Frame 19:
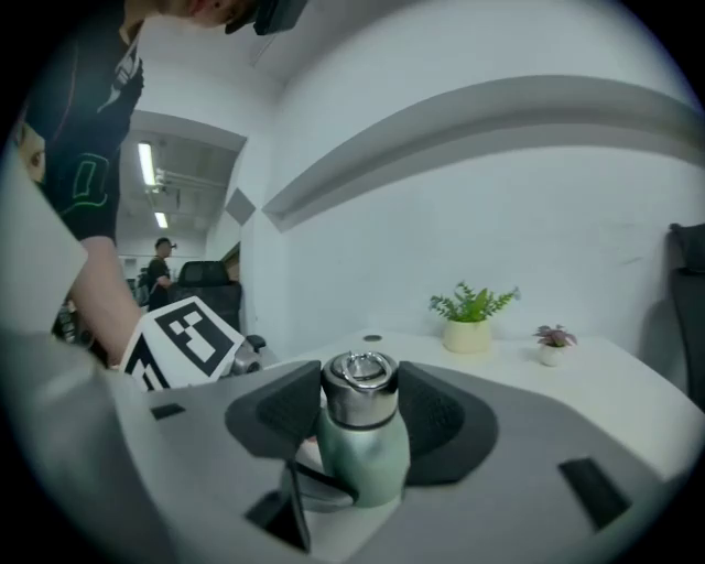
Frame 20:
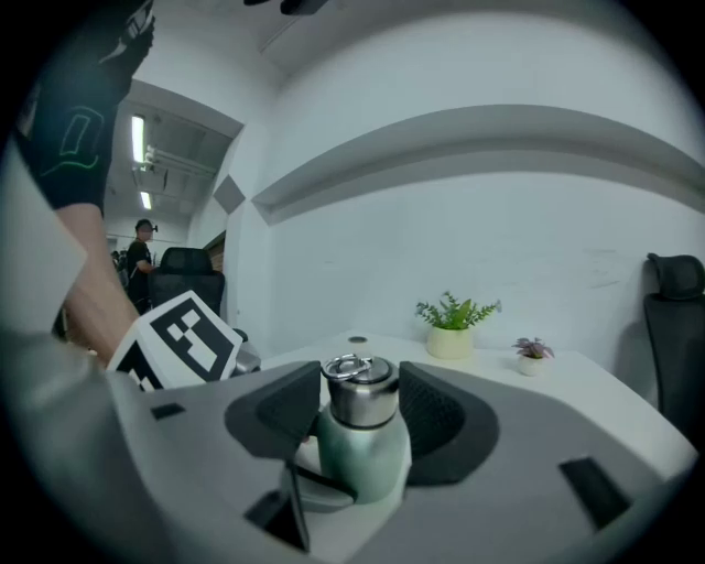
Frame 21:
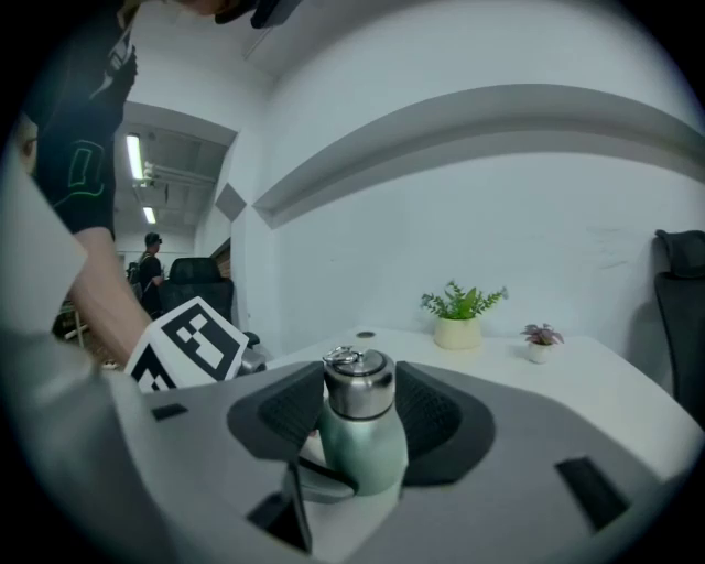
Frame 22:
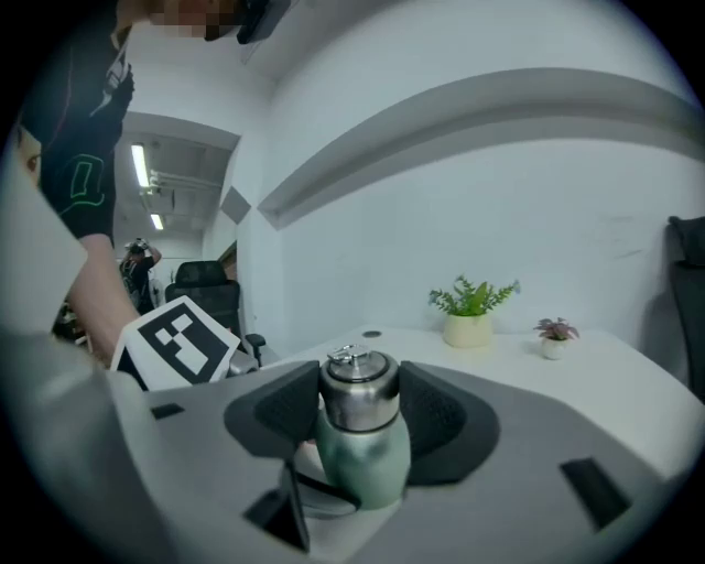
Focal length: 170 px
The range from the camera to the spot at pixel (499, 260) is 38.7 cm.
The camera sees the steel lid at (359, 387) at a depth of 9.5 cm.
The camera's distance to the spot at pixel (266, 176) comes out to 88.9 cm.
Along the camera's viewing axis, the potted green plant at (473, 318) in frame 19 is 37.8 cm out.
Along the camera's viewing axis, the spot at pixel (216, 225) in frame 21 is 181.3 cm out.
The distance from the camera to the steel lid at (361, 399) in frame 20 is 9.9 cm.
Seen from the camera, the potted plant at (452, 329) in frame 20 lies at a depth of 39.5 cm.
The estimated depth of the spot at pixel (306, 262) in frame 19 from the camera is 92.3 cm.
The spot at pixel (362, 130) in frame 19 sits 46.9 cm from the camera.
